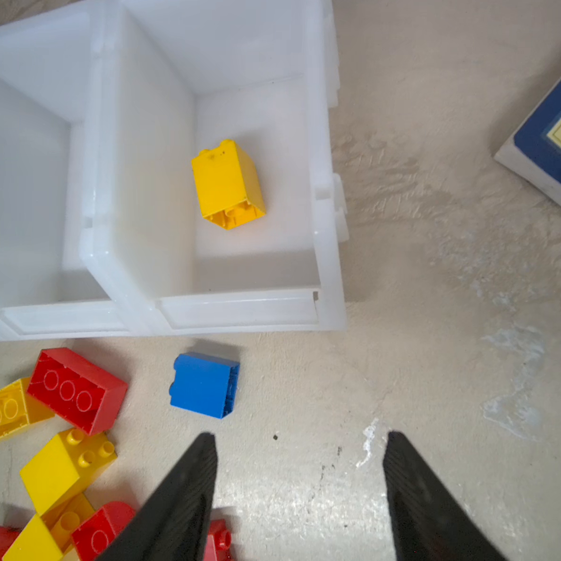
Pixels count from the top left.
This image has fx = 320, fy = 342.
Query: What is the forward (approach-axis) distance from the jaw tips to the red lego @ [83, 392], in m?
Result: I'd say 0.10 metres.
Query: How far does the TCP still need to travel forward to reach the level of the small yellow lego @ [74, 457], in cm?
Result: 7 centimetres along the approach axis.
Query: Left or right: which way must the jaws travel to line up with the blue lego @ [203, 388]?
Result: It's left for the blue lego @ [203, 388].
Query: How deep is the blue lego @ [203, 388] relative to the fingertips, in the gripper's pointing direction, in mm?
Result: Approx. 93 millimetres.
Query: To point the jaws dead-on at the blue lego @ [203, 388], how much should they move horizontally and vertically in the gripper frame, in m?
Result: Move the gripper 0.06 metres to the left and 0.07 metres down.
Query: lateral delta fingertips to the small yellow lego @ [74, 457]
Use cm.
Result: About 15 centimetres to the left, I think.
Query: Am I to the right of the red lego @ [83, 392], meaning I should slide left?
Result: Yep
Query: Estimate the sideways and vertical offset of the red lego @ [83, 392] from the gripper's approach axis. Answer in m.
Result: In the tool frame, pointing the fingers straight at the red lego @ [83, 392] calls for a shift of 0.15 metres to the left and 0.08 metres down.
